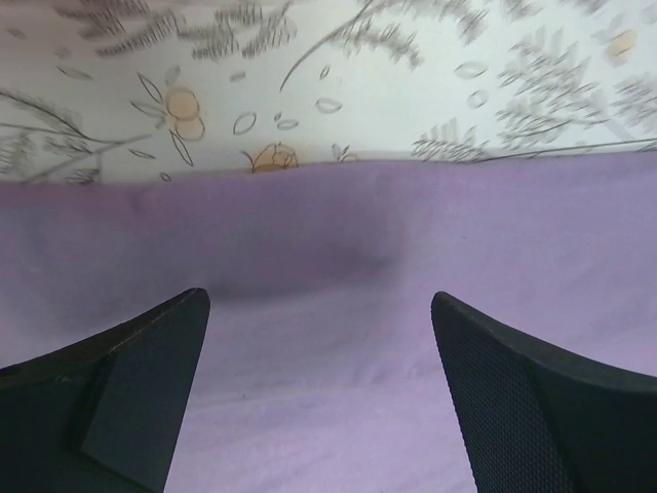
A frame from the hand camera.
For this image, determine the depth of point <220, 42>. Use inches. It's roughly 5.1 in from the lens.
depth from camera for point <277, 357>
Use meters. Estimated at 0.186 m.
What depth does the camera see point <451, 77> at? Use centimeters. About 14.9 cm from the camera.
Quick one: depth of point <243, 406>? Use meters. Roughly 0.194 m from the viewpoint.
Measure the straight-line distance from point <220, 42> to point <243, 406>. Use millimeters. 157 mm or so.
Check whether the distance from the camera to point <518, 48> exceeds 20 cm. No.
